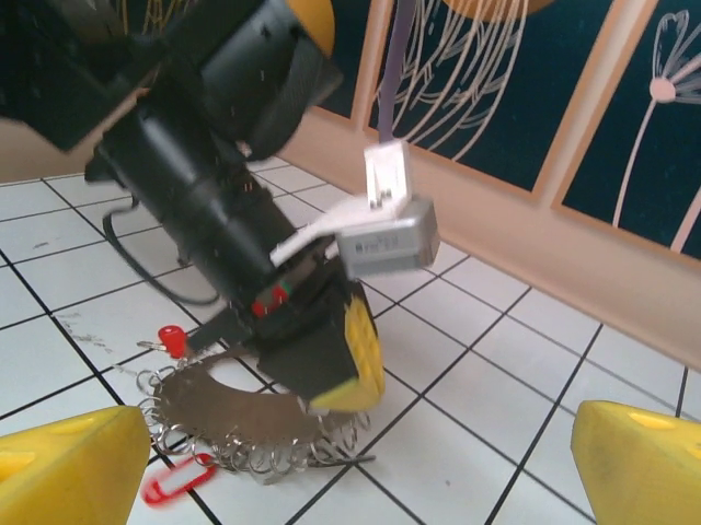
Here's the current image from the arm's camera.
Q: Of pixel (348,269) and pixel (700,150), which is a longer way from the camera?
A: That would be pixel (700,150).
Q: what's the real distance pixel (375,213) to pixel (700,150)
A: 494 mm or so.
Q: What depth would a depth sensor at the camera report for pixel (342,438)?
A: Maybe 350 mm.
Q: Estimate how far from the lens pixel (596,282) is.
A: Depth: 595 mm.
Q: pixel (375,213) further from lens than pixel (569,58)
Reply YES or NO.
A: NO
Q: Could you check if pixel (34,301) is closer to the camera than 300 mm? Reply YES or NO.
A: NO
